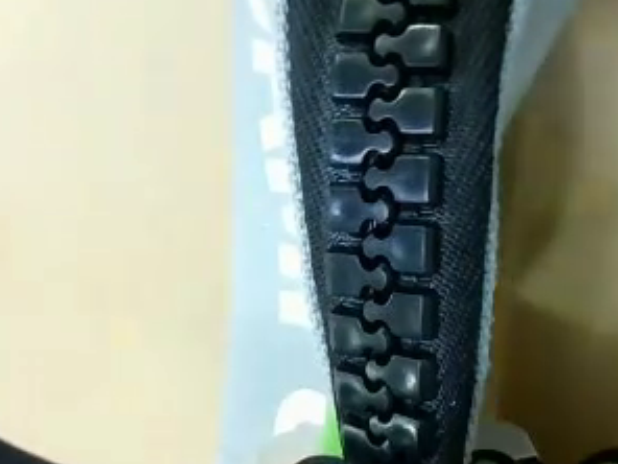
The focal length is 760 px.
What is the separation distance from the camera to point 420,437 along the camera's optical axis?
0.297 feet

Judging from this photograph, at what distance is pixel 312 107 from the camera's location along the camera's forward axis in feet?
0.293

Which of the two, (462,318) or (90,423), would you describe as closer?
(462,318)

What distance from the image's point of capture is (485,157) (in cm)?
8.7

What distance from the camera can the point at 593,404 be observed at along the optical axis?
257 mm

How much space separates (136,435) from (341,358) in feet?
0.578

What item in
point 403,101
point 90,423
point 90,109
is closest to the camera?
point 403,101

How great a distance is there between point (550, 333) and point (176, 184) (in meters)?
0.140

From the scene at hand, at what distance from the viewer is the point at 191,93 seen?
0.685 feet

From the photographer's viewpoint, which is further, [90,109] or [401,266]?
[90,109]

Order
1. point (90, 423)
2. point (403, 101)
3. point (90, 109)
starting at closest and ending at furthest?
1. point (403, 101)
2. point (90, 109)
3. point (90, 423)

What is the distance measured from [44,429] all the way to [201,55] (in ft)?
0.493

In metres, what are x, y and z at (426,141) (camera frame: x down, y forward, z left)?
(-0.010, 0.085, -0.013)

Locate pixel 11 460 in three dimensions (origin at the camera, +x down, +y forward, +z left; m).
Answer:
(0.572, 1.748, 0.743)

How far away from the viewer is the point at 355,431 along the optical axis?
0.093m

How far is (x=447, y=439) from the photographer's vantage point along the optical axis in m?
0.091

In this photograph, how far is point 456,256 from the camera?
8.7 cm

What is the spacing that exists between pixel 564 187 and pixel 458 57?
0.174 m

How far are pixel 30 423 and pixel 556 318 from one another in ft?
0.639

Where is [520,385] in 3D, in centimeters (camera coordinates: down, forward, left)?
(5.7, 27.1, -7.8)

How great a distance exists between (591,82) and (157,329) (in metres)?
0.159

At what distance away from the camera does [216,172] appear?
21.2 centimetres
